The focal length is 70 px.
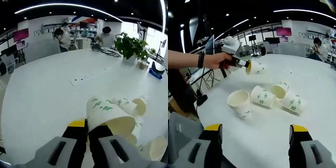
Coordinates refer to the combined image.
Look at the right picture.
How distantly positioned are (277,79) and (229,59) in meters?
0.295

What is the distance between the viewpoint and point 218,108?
1.077 ft

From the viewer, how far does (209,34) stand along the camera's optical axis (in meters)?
3.234

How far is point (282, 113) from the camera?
23.6 cm

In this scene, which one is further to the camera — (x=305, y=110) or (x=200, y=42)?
(x=200, y=42)

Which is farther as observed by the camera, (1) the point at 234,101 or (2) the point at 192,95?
(2) the point at 192,95

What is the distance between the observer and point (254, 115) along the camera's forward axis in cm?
25.8

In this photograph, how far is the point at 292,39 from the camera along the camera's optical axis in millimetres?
3120

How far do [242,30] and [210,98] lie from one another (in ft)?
18.871

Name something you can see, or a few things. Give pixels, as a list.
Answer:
- tabletop (318, 105)
- upright cup (239, 103)

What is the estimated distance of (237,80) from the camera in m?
0.532

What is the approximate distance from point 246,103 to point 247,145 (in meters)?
0.134

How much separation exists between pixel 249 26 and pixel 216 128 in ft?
18.974

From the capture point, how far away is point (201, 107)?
0.359m

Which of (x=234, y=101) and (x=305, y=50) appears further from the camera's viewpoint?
(x=305, y=50)

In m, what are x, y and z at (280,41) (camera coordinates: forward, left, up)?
(2.364, -1.065, 1.698)

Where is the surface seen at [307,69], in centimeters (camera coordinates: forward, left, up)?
(46.6, -44.7, 12.5)

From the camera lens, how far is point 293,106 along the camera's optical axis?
0.690ft
